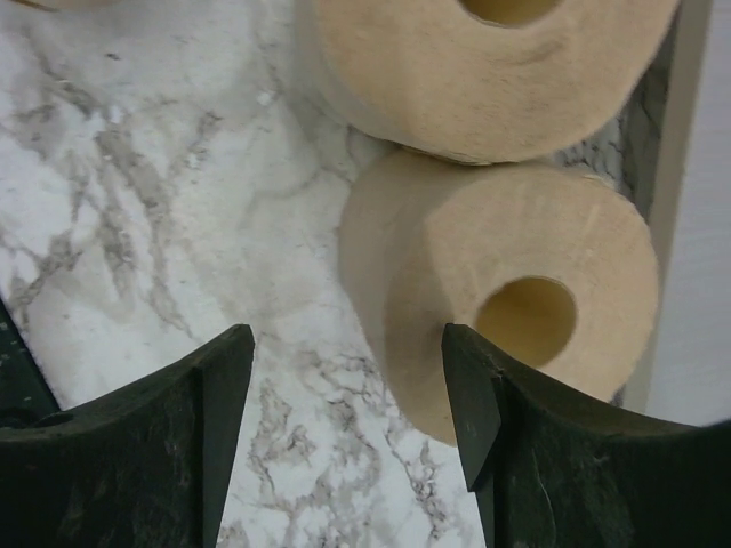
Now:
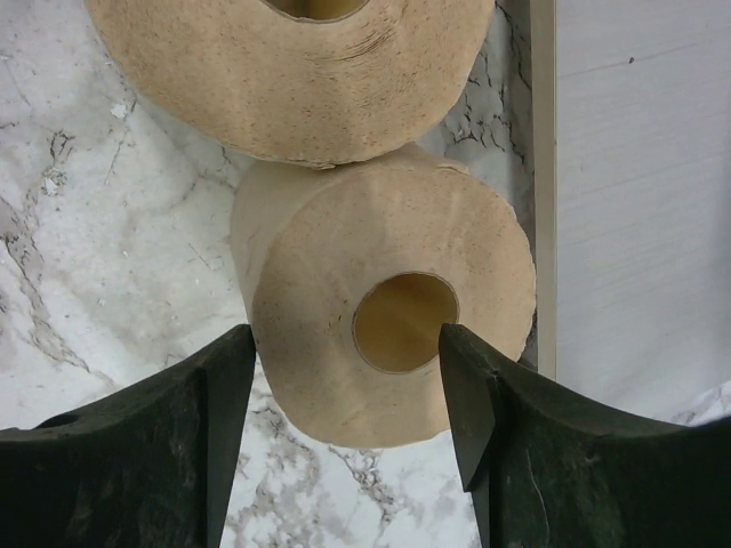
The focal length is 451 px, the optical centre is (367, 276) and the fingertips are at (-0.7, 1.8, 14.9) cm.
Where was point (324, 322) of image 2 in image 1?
[448, 313]
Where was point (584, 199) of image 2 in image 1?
[706, 233]
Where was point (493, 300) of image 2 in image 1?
[611, 318]
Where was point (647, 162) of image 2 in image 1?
out of view
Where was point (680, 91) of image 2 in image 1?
out of view
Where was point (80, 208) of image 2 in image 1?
[213, 183]
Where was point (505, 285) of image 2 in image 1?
[625, 304]
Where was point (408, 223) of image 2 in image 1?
[546, 228]
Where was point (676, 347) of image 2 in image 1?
out of view
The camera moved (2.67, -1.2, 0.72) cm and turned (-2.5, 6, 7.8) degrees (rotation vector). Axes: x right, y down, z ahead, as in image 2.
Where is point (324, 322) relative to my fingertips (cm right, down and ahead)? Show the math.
Same point in image 1: (448, 313)
Lens distortion: small
With the camera's turn undone = (448, 313) rotated by (2.5, -6, -7.8) degrees = (403, 285)
Disparity in x = 403 - 324 = 79 px
Pixels from centre = 403 - 367 = 36 px
Depth = (focal length * move right - pixels from centre * move ahead) / disparity = (451 * 2.67 - 36 * 0.72) / 79 = (1204.17 - 25.92) / 79 = 1178.25 / 79 = 14.9 cm
Right of the camera = (x - centre x) * depth / focal length = (324 - 367) * 14.9 / 451 = -1.4 cm
Down from the camera = (y - centre y) * depth / focal length = (322 - 276) * 14.9 / 451 = 1.5 cm
Offset = (right, down, depth) - fingertips = (-1.4, 1.5, 14.9) - (-0.7, 1.8, 14.9) = (-0.7, -0.3, 0.0) cm
Would closing now pinch that exact spot? yes
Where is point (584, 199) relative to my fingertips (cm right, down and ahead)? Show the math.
Same point in image 1: (706, 233)
Lens distortion: too large to triangulate
Depth by eye ≈ 21.6 cm
Right of the camera = (x - centre x) * depth / focal length = (584 - 367) * 21.6 / 451 = 10.4 cm
Down from the camera = (y - centre y) * depth / focal length = (199 - 276) * 21.6 / 451 = -3.7 cm
Offset = (right, down, depth) - fingertips = (10.4, -3.7, 21.6) - (-0.7, 1.8, 14.9) = (11.1, -5.5, 6.7) cm
Would closing now pinch that exact spot? no
